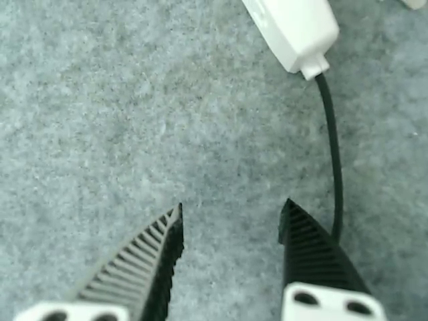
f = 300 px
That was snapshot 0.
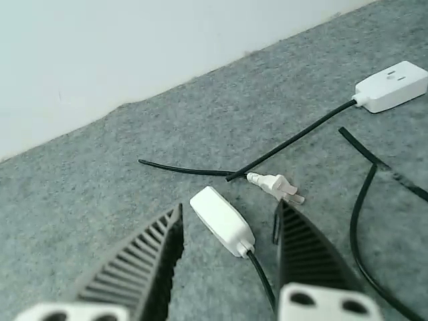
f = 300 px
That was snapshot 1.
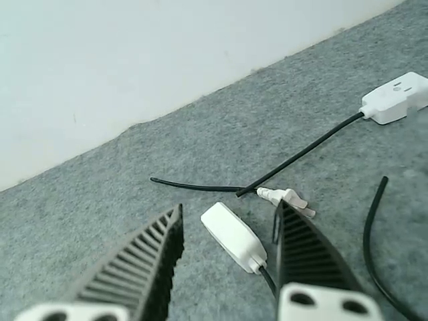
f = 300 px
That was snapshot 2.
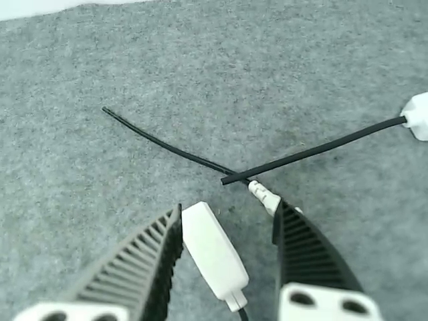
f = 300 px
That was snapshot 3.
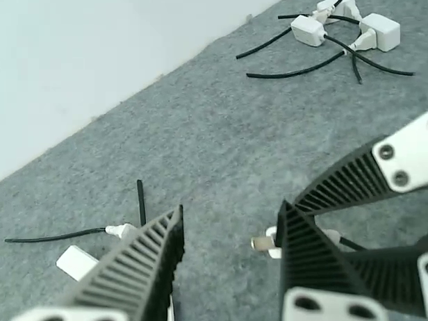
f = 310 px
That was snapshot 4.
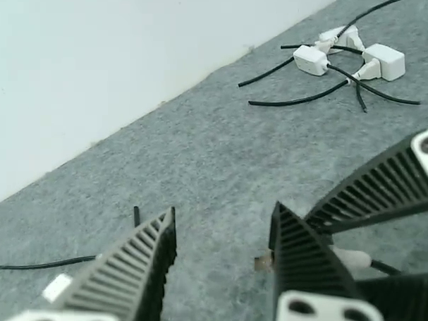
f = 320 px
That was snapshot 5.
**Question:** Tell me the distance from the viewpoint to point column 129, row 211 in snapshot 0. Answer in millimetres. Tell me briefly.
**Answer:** Estimated at 147 mm.

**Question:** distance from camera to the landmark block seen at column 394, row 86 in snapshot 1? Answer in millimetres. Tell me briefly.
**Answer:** I'd estimate 244 mm.

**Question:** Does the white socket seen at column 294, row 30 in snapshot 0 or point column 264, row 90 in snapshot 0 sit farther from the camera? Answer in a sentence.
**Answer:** Point column 264, row 90 in snapshot 0 is the more distant one.

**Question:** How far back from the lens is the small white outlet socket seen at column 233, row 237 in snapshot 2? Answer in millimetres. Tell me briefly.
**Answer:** About 204 mm.

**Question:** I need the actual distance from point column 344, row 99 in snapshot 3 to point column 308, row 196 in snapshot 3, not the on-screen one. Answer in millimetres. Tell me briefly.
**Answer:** ~87 mm

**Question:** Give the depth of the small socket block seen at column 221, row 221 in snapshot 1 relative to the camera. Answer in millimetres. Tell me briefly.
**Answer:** It's about 204 mm away.

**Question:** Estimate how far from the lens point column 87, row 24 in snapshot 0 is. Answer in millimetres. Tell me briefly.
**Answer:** About 155 mm from the camera.

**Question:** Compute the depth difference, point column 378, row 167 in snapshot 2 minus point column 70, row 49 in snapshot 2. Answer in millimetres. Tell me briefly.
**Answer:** -132 mm, approximately.

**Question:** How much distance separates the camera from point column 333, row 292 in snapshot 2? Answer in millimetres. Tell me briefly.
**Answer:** About 78 mm.

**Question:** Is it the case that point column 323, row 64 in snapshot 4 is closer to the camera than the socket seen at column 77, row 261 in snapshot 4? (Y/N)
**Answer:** N

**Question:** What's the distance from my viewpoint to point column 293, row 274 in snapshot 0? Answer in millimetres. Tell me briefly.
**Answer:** 87 mm, roughly.

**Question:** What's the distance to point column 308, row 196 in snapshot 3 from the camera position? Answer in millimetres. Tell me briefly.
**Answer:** Roughly 196 mm from the viewpoint.

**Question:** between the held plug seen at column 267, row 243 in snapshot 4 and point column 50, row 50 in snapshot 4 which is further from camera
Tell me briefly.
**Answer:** Farther: point column 50, row 50 in snapshot 4

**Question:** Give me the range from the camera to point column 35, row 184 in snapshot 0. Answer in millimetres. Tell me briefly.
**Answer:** Estimated at 153 mm.

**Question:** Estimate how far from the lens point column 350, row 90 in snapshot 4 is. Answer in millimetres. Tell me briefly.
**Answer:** 351 mm, roughly.

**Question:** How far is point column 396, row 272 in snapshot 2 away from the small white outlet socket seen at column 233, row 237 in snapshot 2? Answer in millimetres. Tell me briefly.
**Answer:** 99 mm or so.

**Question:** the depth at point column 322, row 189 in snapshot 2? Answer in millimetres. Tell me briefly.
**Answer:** I'd estimate 237 mm.

